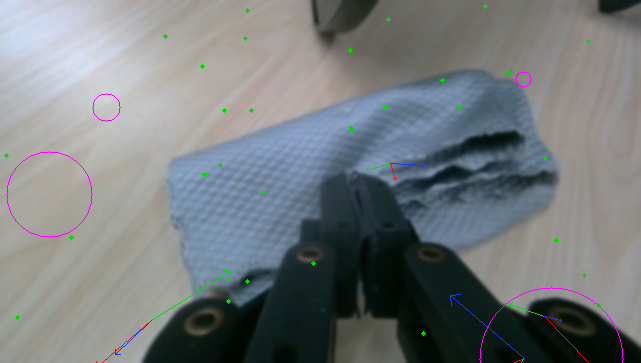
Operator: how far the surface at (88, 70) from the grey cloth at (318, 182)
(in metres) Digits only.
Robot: 0.126
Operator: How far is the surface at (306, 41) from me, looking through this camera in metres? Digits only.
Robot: 0.166
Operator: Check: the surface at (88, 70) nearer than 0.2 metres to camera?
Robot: Yes
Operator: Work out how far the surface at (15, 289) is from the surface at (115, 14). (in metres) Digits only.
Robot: 0.137
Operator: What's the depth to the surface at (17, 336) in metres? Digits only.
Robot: 0.097
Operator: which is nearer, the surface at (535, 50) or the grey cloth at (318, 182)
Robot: grey cloth at (318, 182)
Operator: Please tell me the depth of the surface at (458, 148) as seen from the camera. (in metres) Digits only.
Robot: 0.111
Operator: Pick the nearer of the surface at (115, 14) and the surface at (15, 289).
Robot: surface at (15, 289)
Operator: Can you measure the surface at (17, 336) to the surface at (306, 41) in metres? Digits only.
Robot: 0.159
